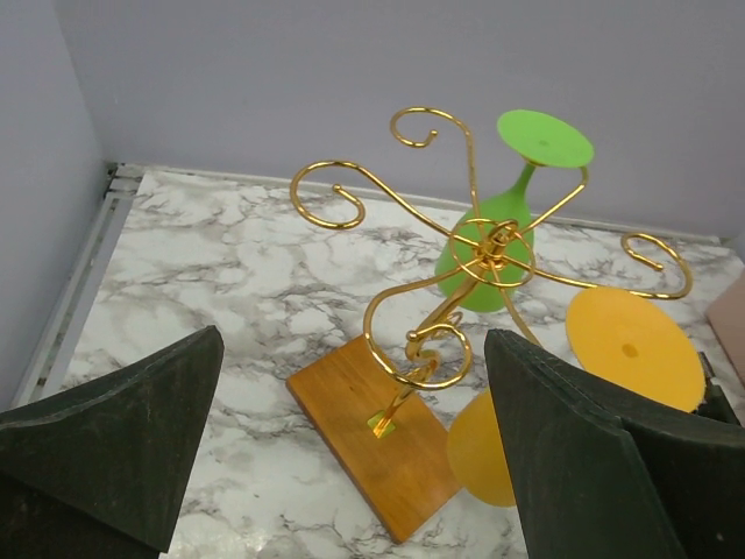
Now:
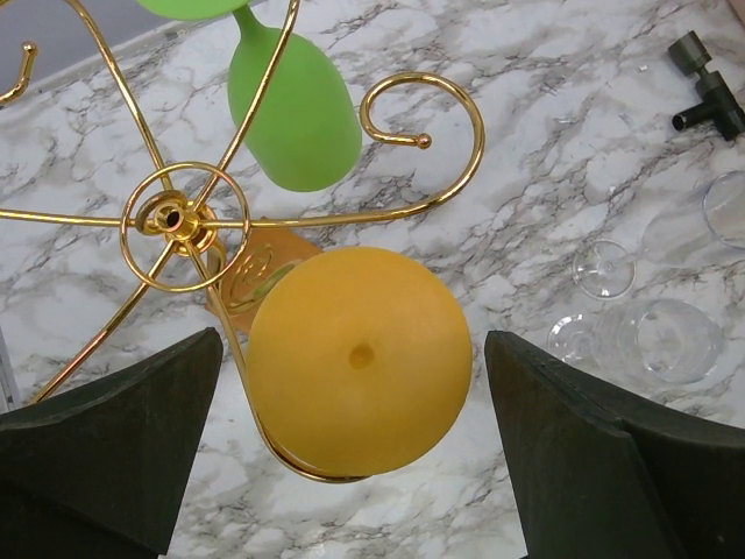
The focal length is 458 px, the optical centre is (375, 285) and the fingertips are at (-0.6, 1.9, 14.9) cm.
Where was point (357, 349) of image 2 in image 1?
[626, 346]
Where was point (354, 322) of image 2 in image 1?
[627, 328]
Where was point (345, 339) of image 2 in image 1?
[619, 337]
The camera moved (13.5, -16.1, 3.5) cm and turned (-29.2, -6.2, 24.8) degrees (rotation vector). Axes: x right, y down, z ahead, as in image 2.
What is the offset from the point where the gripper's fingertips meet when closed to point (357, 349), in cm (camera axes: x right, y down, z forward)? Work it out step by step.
Match in image 1: (626, 346)
Lens distortion: small
With the camera's turn undone = (626, 346) rotated by (29.2, 6.2, -24.8) degrees = (682, -49)
Disparity in y = -49 - 349 = -398 px
Pixels from centre = -49 - 285 = -334 px
Depth = (focal length * move down - pixels from centre * move ahead) / disparity = (458 * (-16.1) - (-334) * 3.5) / (-398) = (-7373.8 - (-1169)) / (-398) = -6204.8 / (-398) = 15.6 cm
Right of the camera = (x - centre x) * depth / focal length = (357 - 375) * 15.6 / 458 = -0.6 cm
Down from the camera = (y - centre y) * depth / focal length = (349 - 285) * 15.6 / 458 = 2.2 cm
Offset = (right, down, depth) - fingertips = (-0.6, 2.2, 15.6) - (-0.6, 1.9, 14.9) = (0.0, 0.3, 0.7) cm
Between the fingers? yes
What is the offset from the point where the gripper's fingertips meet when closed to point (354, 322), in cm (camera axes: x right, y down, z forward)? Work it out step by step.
Match in image 1: (627, 328)
Lens distortion: small
With the camera's turn undone = (627, 328) rotated by (29.2, 6.2, -24.8) degrees = (680, -74)
Disparity in y = -74 - 322 = -396 px
Pixels from centre = -74 - 285 = -359 px
Depth = (focal length * move down - pixels from centre * move ahead) / disparity = (458 * (-16.1) - (-359) * 3.5) / (-396) = (-7373.8 - (-1256.5)) / (-396) = -6117.3 / (-396) = 15.4 cm
Right of the camera = (x - centre x) * depth / focal length = (354 - 375) * 15.4 / 458 = -0.7 cm
Down from the camera = (y - centre y) * depth / focal length = (322 - 285) * 15.4 / 458 = 1.2 cm
Offset = (right, down, depth) - fingertips = (-0.7, 1.2, 15.4) - (-0.6, 1.9, 14.9) = (-0.1, -0.7, 0.5) cm
Between the fingers? maybe
